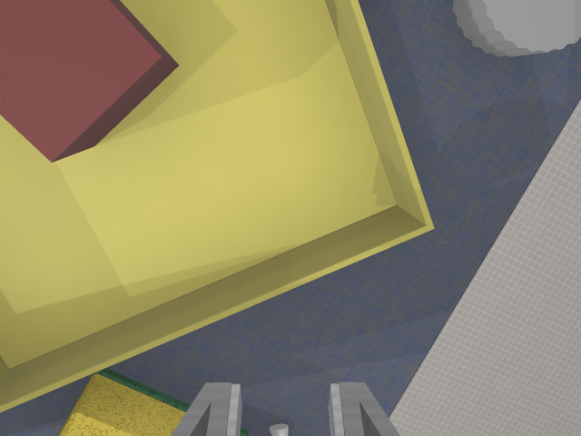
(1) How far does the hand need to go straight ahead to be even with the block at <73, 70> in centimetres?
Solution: Along where the gripper points, the separation between its tips and the block at <73, 70> is 9.5 cm.
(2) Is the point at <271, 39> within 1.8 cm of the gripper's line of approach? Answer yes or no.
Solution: no
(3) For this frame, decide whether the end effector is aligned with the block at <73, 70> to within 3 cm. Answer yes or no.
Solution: no
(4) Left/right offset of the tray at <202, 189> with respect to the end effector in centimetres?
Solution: Centering the tool tip on the tray calls for a sideways translation of 3.8 cm to the left.
